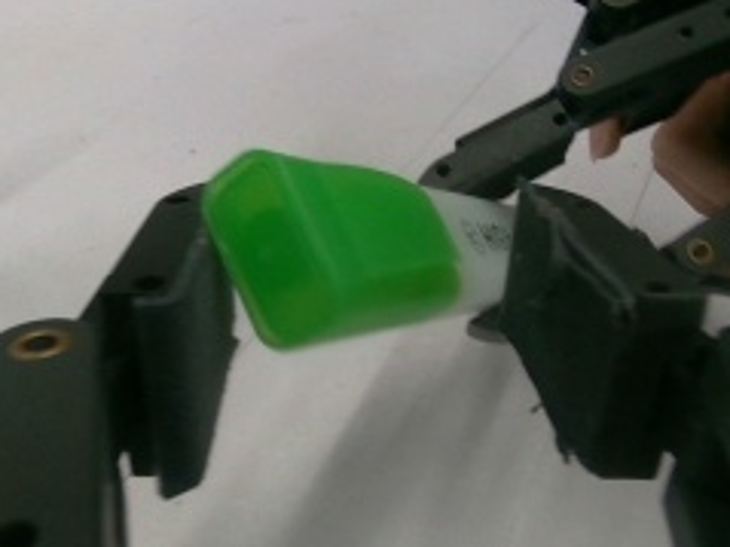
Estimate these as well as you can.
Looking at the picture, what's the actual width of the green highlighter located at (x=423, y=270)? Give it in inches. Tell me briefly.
In reality, the green highlighter located at (x=423, y=270) is 1 in wide.
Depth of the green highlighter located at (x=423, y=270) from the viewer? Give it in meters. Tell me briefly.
The green highlighter located at (x=423, y=270) appears at a camera distance of 0.10 m.
